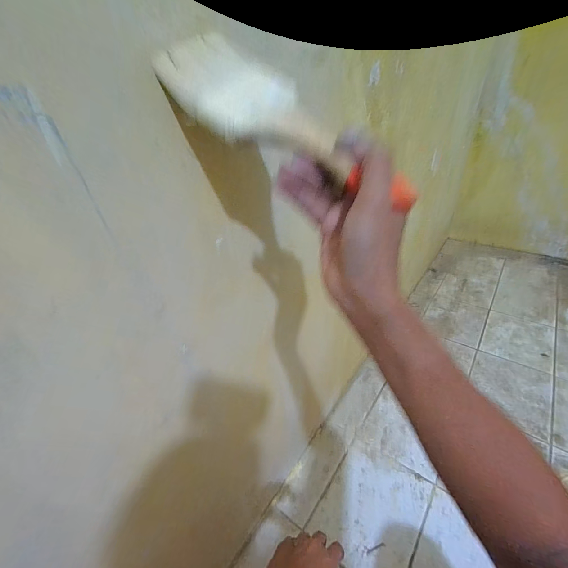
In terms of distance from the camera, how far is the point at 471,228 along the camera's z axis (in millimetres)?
1472

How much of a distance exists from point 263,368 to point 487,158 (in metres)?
1.478

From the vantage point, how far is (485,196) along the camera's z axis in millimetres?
1409

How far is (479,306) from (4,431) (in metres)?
1.307

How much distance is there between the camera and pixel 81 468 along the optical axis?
255 mm

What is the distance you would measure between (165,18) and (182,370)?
30.9cm

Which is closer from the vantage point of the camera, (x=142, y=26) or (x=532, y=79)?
(x=142, y=26)

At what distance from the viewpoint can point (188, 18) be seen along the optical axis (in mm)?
225

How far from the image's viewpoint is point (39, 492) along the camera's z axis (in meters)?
0.233

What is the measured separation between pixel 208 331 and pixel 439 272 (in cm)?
126.8

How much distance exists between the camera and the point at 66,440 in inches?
9.48

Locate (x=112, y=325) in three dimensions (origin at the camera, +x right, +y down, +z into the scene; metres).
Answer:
(-0.143, 0.034, 0.246)

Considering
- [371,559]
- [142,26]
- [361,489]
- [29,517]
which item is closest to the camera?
[142,26]

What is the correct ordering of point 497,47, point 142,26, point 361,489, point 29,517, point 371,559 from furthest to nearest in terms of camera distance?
point 497,47, point 361,489, point 371,559, point 29,517, point 142,26

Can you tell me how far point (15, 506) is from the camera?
22.2cm

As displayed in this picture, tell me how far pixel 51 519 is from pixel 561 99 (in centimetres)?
182.7

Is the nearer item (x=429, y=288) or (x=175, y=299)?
(x=175, y=299)

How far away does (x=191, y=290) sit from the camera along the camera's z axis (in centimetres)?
30.5

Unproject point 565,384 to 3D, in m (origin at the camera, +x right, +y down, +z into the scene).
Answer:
(0.804, 0.287, 0.846)

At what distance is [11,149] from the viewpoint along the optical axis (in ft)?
0.553

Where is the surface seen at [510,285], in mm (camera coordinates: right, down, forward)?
(928, 5, 1213)

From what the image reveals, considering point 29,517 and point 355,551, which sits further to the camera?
point 355,551

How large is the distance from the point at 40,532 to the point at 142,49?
1.246 ft
